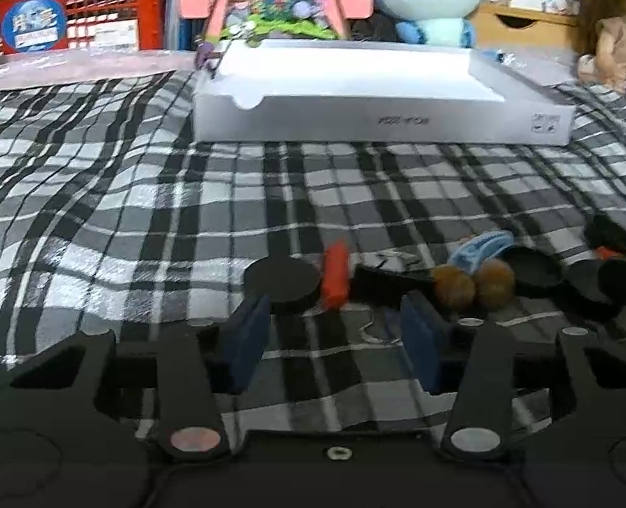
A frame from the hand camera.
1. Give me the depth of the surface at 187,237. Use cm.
About 23.2 centimetres.
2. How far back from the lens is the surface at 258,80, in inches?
It's 17.5 inches away.
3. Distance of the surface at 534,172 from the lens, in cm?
It's roughly 30.3 centimetres from the lens.
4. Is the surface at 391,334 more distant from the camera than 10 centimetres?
yes
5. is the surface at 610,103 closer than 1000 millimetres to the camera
yes
